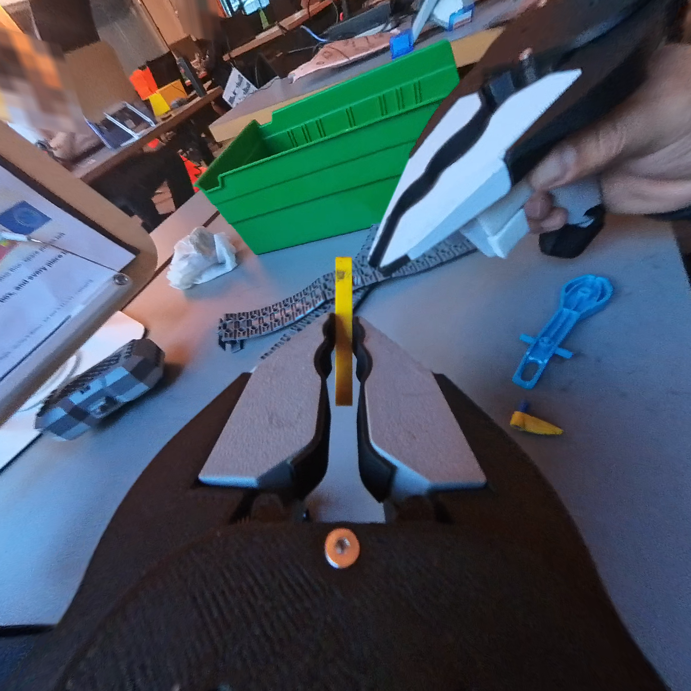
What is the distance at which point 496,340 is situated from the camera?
200 millimetres

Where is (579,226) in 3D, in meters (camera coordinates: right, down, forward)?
(0.150, -0.076, 0.186)

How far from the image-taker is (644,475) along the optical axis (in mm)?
134

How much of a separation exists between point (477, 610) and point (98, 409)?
1.007 feet

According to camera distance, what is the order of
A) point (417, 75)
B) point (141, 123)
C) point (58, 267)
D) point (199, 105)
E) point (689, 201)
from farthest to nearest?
point (199, 105) → point (141, 123) → point (417, 75) → point (58, 267) → point (689, 201)

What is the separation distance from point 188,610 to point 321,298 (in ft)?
0.774

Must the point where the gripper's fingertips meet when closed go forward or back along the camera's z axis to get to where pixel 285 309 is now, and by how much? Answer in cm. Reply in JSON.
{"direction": "forward", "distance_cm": 13.3}

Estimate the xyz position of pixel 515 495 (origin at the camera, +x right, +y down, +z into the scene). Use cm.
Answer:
(3.6, 3.2, 6.1)

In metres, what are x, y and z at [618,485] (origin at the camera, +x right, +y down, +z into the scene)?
(0.127, 0.065, 0.135)

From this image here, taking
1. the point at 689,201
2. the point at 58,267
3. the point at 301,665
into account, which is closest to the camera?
the point at 301,665

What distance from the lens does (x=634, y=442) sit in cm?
14.3

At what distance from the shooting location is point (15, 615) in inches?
7.38

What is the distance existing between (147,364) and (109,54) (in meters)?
2.082

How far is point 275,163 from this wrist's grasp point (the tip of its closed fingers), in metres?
0.220

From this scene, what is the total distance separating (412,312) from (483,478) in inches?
7.32

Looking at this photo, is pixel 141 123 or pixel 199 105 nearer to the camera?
pixel 141 123

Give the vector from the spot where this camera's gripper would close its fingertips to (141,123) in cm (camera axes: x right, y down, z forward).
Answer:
(-113.3, -122.0, 145.9)

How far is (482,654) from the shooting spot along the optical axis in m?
0.039

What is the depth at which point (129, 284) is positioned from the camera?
30.2 centimetres

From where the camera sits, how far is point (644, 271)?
0.641 feet

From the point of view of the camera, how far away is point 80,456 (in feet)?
0.853

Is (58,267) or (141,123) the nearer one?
(58,267)

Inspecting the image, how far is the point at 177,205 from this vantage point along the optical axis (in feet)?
7.342

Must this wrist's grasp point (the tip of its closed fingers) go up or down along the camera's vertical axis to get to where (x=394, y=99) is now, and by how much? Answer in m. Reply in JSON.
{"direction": "up", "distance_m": 0.315}

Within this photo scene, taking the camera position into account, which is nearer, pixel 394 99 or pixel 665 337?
pixel 665 337

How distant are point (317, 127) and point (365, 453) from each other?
1.621 ft
